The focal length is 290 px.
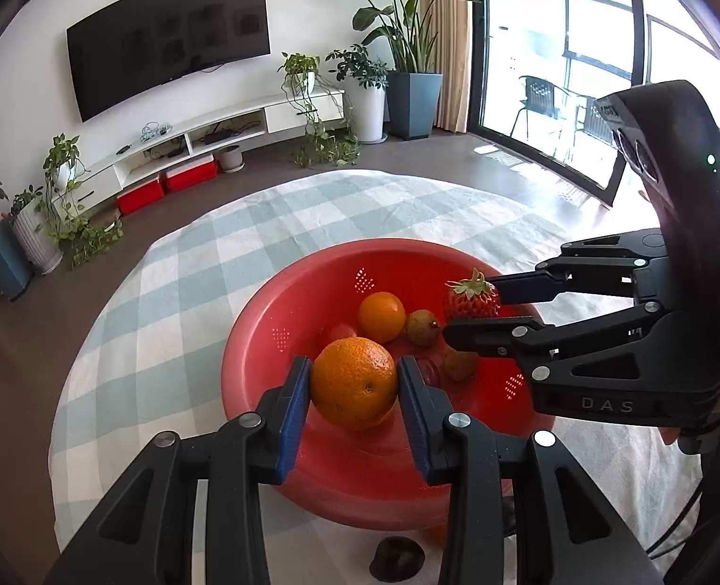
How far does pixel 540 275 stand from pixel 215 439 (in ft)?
0.56

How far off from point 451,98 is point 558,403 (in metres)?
3.00

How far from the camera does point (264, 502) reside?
147 millimetres

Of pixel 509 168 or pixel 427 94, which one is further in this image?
pixel 427 94

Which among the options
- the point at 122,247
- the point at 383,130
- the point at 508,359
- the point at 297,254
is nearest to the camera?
the point at 508,359

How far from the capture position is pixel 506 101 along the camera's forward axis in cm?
212.2

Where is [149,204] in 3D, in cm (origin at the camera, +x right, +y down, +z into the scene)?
(-164.5, -69.1, 176.7)

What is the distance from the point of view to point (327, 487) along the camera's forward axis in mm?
113

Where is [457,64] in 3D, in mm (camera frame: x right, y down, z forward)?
(921, -2114, 1987)

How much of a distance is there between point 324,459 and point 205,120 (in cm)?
231.3

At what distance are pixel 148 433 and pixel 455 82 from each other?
10.031 feet

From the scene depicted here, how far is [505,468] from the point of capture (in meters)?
0.06

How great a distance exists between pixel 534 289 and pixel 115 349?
0.38 meters

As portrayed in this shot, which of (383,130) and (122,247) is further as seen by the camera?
(383,130)

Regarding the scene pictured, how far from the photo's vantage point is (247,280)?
297 millimetres

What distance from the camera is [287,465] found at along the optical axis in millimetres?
69

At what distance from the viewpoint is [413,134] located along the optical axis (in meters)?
2.28

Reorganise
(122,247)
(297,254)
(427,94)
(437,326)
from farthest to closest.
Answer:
(427,94) → (122,247) → (297,254) → (437,326)

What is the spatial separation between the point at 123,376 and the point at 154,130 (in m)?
2.45

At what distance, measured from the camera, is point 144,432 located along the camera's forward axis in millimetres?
171

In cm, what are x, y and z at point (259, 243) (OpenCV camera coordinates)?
(-12.4, -6.0, 34.3)

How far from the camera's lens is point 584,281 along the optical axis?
0.427 feet
